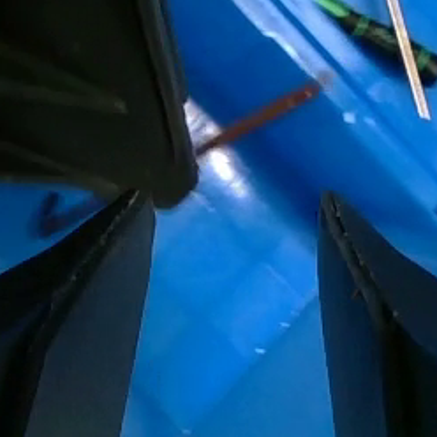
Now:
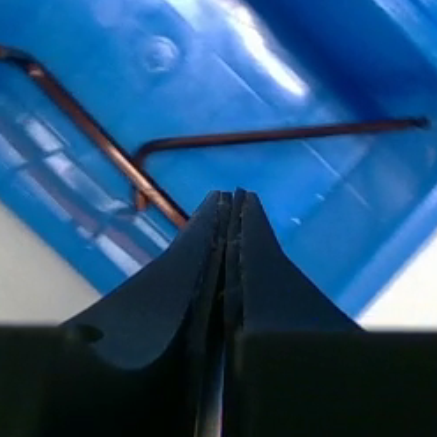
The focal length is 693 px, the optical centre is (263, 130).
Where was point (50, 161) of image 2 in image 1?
out of view
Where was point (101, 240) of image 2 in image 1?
hidden
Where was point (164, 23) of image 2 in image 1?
hidden
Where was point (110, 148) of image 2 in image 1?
hidden
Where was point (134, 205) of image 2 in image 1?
hidden
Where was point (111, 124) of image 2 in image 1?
hidden
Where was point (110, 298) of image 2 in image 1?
on the gripper
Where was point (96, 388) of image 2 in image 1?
on the gripper
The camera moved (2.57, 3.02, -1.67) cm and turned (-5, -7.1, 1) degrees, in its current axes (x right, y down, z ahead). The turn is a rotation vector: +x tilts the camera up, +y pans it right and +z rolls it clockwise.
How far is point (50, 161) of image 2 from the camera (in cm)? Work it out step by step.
In image 1: out of view, so can't triangulate
Depth by eye ~ 31.9 cm
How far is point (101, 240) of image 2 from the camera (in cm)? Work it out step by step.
In image 1: hidden, so can't triangulate
Depth by eye ~ 24.3 cm
